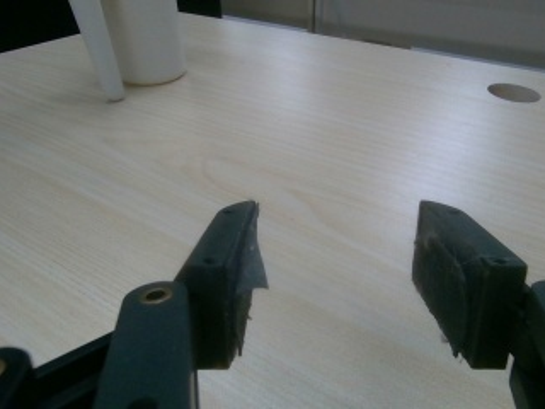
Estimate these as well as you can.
Range to the surface at x=172, y=51? -> 37.0 cm
Guess how far the surface at x=235, y=331 is from the lens. -> 7.7 cm
Between the surface at x=113, y=116 and the surface at x=172, y=51, how far is it? -> 9.3 cm
How much more depth does the surface at x=113, y=116 have than the surface at x=542, y=387? -> 26.9 cm
Estimate the distance from the camera to the surface at x=177, y=40. -> 37.2 cm
I'm checking: the surface at x=419, y=53 further than 60 cm from the camera? -> no
